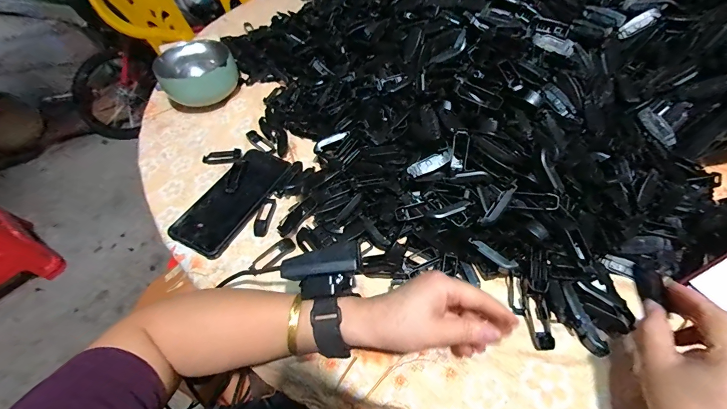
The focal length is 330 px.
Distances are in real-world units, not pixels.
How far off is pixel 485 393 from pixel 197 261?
0.33 metres

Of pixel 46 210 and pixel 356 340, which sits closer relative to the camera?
pixel 356 340

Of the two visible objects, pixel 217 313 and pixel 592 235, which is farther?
pixel 592 235

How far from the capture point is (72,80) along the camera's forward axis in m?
1.75

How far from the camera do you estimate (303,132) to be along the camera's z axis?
0.51 meters

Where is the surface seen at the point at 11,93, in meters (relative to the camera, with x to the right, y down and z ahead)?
(-1.734, -0.547, 1.607)

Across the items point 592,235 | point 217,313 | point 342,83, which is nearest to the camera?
point 217,313

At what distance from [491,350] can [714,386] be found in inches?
5.83

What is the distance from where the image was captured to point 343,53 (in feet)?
1.84

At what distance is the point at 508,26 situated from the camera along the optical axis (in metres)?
0.40

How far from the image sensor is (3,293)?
1.14m

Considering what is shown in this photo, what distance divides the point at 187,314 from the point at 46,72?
7.162ft

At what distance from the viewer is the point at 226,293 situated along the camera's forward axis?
1.049ft

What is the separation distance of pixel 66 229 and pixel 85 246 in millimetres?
210

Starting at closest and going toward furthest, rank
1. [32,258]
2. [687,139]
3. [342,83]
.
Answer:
1. [687,139]
2. [342,83]
3. [32,258]

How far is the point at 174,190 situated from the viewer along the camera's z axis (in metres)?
0.45

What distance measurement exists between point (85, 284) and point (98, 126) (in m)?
1.05

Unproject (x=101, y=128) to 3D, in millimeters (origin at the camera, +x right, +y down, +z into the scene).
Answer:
(-1489, -433, 1856)

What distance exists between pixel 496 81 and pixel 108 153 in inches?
71.23

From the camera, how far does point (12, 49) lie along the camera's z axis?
5.273ft

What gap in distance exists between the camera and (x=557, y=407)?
28.5 cm

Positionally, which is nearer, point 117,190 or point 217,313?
point 217,313

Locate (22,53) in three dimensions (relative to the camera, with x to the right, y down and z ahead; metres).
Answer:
(-1.698, -0.754, 1.626)
